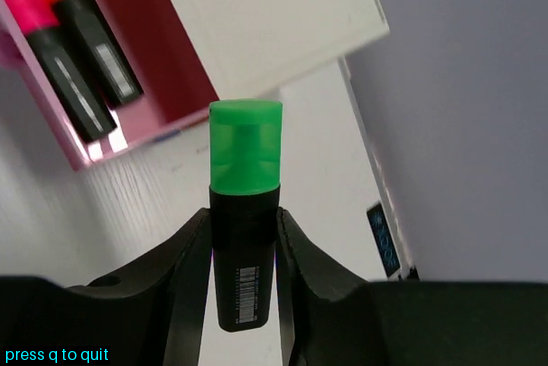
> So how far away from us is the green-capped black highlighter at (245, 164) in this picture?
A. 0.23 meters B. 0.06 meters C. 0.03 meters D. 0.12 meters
D
